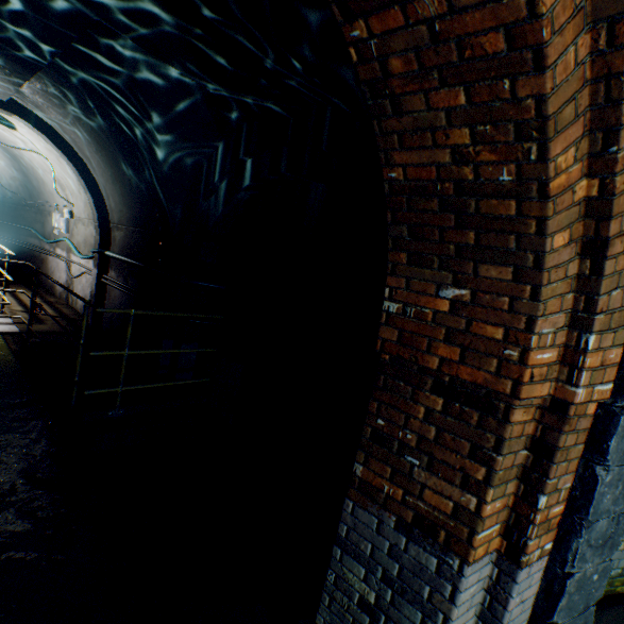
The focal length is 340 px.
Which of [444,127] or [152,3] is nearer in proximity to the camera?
[444,127]

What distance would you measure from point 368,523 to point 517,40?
2.65 m

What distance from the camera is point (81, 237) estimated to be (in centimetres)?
843

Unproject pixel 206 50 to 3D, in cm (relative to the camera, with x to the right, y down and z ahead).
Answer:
(-89, -222, 291)

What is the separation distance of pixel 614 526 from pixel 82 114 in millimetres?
7506

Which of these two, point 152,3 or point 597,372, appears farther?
point 152,3

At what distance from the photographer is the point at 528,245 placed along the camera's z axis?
5.27ft

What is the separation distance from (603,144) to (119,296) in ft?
24.5

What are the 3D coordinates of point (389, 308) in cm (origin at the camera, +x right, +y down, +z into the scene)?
(51, -2, 221)

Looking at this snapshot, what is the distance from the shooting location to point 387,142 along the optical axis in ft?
5.73

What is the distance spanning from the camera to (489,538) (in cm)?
199

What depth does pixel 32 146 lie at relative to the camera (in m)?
7.71

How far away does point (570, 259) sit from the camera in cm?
170

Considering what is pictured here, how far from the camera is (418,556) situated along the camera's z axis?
2.09 m

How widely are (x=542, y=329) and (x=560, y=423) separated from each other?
0.59 meters

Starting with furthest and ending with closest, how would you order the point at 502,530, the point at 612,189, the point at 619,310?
the point at 502,530
the point at 619,310
the point at 612,189

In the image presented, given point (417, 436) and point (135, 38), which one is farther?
point (135, 38)

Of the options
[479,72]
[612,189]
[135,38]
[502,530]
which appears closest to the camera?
[479,72]

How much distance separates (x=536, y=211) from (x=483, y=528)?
1.72 m

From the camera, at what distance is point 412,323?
83.5 inches

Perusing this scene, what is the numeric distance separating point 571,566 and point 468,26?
3.08 metres

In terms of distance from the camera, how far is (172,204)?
5.20 m

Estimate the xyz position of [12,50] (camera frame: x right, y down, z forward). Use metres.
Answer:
(-3.23, -2.82, 3.71)
